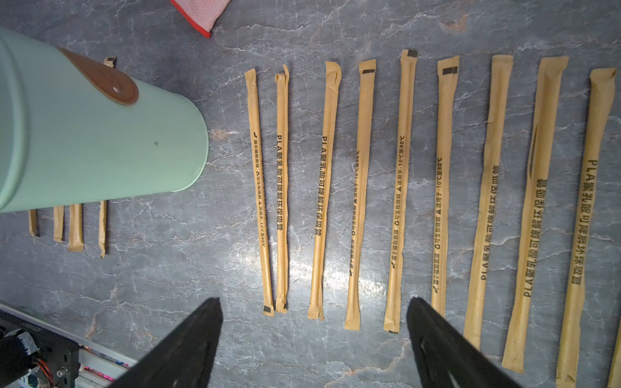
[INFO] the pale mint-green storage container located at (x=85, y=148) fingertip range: 16.6 centimeters
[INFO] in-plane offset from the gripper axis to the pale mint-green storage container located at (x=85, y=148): 14.4 centimeters left and 4.8 centimeters up
